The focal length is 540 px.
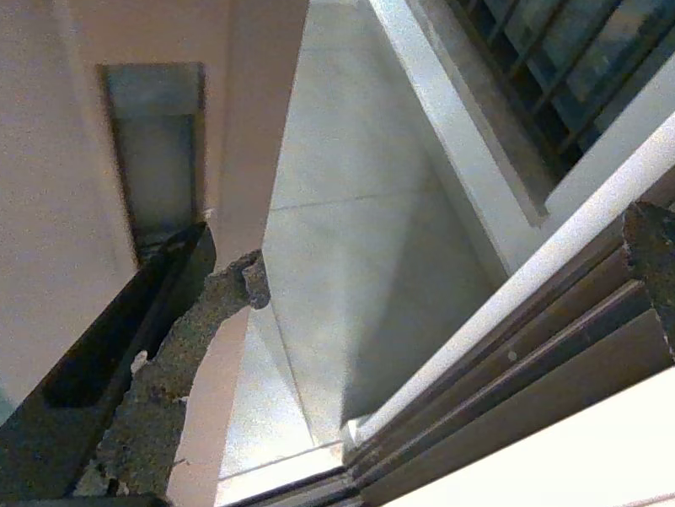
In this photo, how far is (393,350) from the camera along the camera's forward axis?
1318mm

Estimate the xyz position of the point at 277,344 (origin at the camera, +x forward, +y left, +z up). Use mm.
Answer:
(1260, 132, -207)

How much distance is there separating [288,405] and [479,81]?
0.932 meters

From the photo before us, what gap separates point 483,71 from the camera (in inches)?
55.84

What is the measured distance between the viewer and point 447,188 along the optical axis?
1563 millimetres

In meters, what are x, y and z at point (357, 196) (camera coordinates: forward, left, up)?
(1.482, -0.059, 0.152)

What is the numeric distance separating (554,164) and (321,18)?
88.8 centimetres

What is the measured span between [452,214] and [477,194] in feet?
0.321

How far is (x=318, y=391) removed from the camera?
48.70 inches

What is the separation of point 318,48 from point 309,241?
0.663 metres

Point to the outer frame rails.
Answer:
(597, 293)

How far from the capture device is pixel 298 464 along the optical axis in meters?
1.161

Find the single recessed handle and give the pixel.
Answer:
(157, 148)

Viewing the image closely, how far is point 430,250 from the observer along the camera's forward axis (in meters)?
1.464

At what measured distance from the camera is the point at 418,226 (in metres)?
1.488

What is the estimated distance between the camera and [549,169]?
4.314ft
